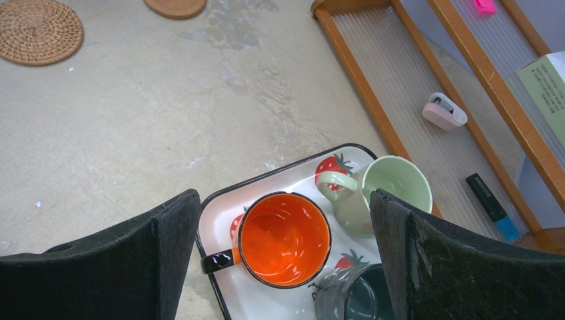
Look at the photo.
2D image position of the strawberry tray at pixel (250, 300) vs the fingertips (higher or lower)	lower
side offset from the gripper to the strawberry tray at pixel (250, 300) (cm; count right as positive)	-4.0
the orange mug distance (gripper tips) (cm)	20.2
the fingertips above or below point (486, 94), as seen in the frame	below
